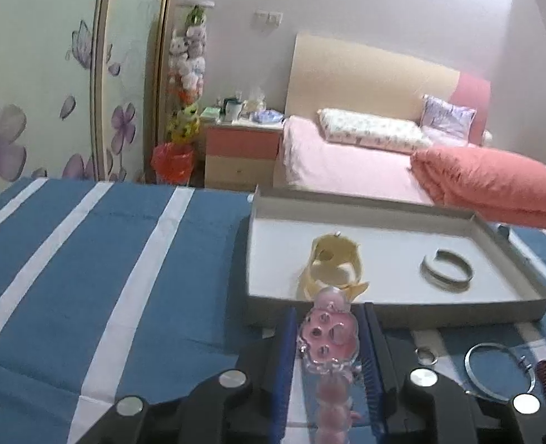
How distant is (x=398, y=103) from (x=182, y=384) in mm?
2288

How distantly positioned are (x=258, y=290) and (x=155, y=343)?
0.356ft

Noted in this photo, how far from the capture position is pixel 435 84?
2038 millimetres

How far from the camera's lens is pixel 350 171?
148.8 centimetres

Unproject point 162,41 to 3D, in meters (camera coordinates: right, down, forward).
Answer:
(-0.755, -1.152, 1.916)

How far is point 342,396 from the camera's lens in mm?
104

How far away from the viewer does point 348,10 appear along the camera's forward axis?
1899mm

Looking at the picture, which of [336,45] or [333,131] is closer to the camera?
[333,131]

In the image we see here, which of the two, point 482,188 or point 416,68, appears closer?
point 482,188

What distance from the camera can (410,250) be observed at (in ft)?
1.310

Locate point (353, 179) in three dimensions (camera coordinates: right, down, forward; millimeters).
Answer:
(337, -179, 1410)

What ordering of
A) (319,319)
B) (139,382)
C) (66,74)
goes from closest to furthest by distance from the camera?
(319,319)
(139,382)
(66,74)

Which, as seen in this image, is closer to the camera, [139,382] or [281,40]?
[139,382]

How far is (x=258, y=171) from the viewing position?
6.778 feet

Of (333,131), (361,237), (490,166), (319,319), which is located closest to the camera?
(319,319)

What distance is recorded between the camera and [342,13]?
6.275 ft

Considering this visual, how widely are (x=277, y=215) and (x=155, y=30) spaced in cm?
198.9

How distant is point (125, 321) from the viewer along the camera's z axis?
0.849 feet

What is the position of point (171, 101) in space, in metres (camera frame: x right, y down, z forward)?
(-0.675, -0.768, 2.052)

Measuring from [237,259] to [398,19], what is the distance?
89.19 inches

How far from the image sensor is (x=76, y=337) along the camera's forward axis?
0.235m

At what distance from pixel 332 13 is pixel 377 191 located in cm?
136.4

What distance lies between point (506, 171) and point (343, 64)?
1.294 meters
